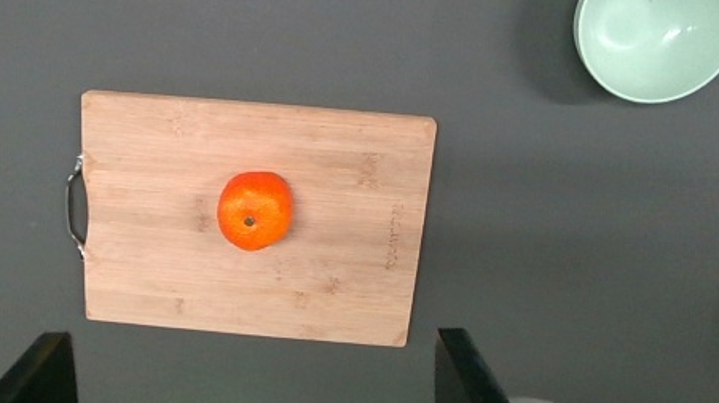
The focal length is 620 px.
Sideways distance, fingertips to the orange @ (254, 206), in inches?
From here, 1 in to the left.
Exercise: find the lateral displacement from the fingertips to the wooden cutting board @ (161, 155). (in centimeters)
Just about 12 cm to the left.
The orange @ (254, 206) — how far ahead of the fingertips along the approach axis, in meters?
About 0.38 m.
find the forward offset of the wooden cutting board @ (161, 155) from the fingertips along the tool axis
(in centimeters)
43 cm in the pointing direction.
